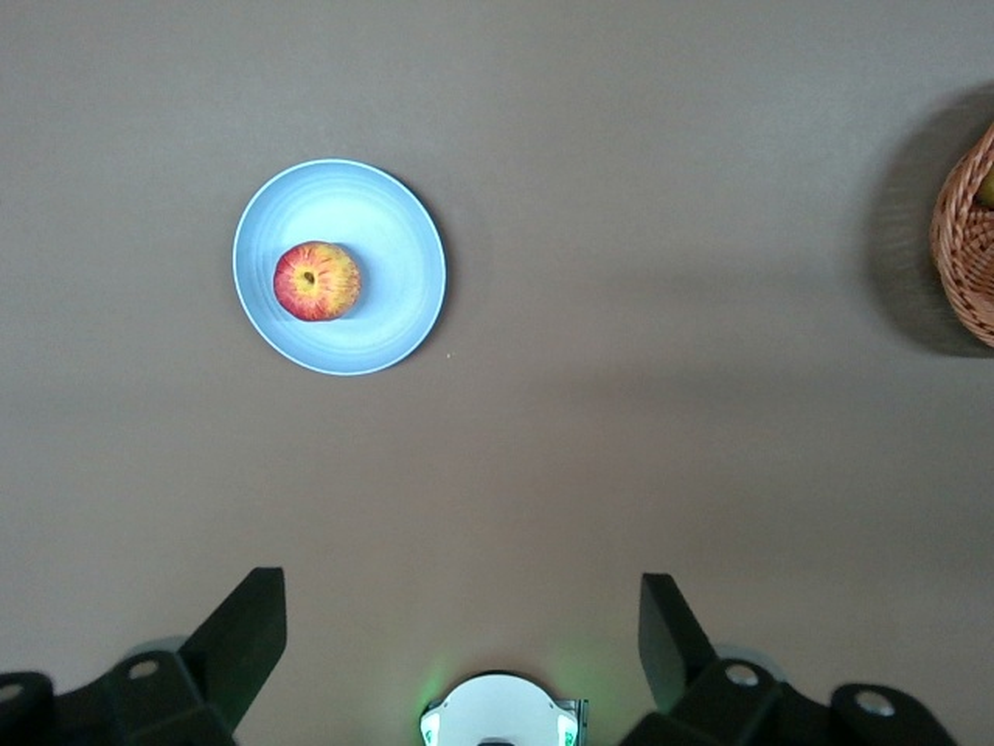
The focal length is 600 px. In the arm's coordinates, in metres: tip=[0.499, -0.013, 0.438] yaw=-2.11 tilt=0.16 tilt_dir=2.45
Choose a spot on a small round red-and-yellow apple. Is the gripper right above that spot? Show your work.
Small round red-and-yellow apple: pixel (316, 280)
Spot straight below the gripper: (502, 332)
Offset right in the image: about -0.159 m
Offset up in the image: about 0.059 m
Image right, in the arm's axes = (cos(yaw), sin(yaw)) = (cos(-2.11), sin(-2.11)) = (-0.513, -0.858)
Image up, in the arm's axes = (-sin(yaw), cos(yaw)) = (0.858, -0.513)
Move = offset right * image right + offset up * image up = -0.159 * (-0.513, -0.858) + 0.059 * (0.858, -0.513) = (0.132, 0.106) m
Goal = tip + move = (0.499, -0.013) + (0.132, 0.106) = (0.631, 0.093) m
Distance to move = sqrt(0.132^2 + 0.106^2) = 0.169 m
Lined up (within 0.02 m)? 0.169 >= 0.02, so no
